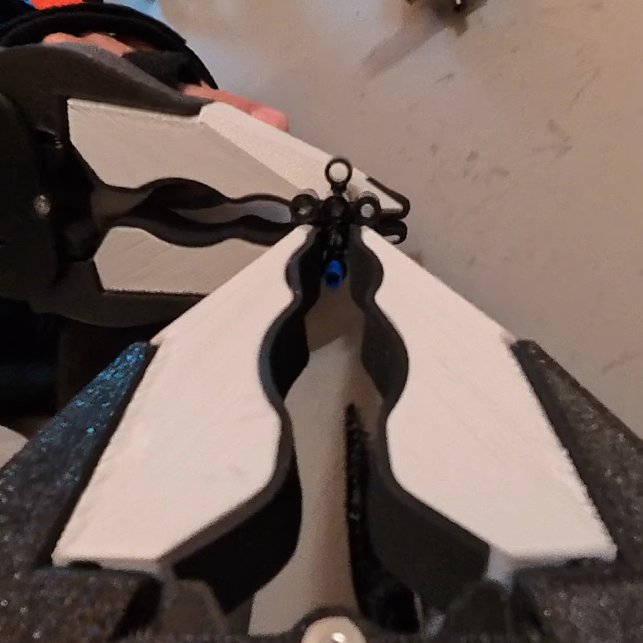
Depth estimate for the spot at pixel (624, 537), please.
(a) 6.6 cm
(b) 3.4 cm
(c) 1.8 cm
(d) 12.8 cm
a
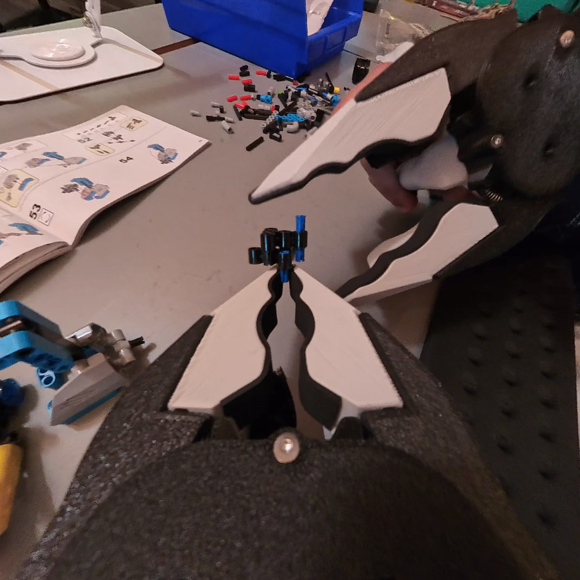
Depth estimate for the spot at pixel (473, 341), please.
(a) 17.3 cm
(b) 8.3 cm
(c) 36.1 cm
a
